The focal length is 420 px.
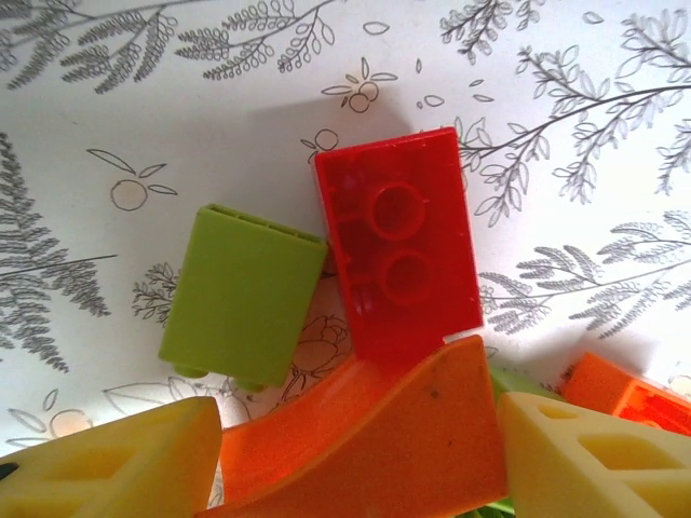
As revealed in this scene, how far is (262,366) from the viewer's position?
0.104 metres

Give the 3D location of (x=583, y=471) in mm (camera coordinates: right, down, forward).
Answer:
(34, 31, 60)

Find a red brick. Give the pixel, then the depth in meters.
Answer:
(400,254), 0.100 meters

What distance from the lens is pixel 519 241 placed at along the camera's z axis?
4.89 inches

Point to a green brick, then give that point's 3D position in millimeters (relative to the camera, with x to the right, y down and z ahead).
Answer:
[243, 297], at (-25, 9, 100)

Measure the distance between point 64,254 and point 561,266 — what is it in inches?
5.49

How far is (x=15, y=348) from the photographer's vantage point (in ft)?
0.357

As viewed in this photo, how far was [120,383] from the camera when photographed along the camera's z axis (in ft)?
0.377

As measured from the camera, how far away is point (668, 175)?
0.127m

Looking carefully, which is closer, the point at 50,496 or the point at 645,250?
the point at 50,496

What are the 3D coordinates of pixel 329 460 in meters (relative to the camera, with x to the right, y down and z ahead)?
(-0.004, 0.040, 0.083)

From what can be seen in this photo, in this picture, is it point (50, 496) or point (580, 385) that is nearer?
point (50, 496)

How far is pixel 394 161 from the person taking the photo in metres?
0.097

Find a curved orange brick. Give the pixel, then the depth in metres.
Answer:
[367, 453], 0.084 metres

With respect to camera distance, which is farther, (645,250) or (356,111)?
(645,250)

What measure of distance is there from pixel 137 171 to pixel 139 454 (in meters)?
0.069

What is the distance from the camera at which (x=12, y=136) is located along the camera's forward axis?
99 millimetres

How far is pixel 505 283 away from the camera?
0.414 feet

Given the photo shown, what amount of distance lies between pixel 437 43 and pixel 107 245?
101 millimetres

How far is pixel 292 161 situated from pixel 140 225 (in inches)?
1.66
